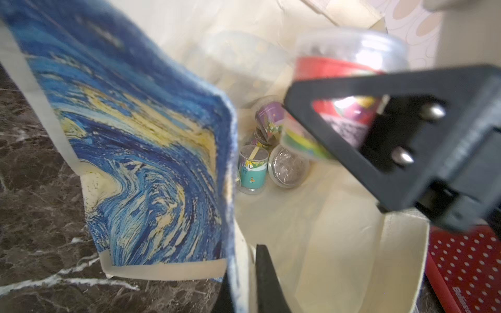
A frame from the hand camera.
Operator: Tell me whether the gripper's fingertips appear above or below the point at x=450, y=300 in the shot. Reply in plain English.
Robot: In the shot, the gripper's fingertips are above the point at x=450, y=300.
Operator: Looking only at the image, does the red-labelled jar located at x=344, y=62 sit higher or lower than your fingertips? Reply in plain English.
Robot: The red-labelled jar located at x=344, y=62 is higher in the image.
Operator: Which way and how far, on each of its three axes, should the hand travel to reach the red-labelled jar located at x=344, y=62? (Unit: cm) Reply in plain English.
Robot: Along the gripper's own axes, the red-labelled jar located at x=344, y=62 is offset from the fingertips by 4.9cm to the right, 8.8cm up and 3.8cm forward.
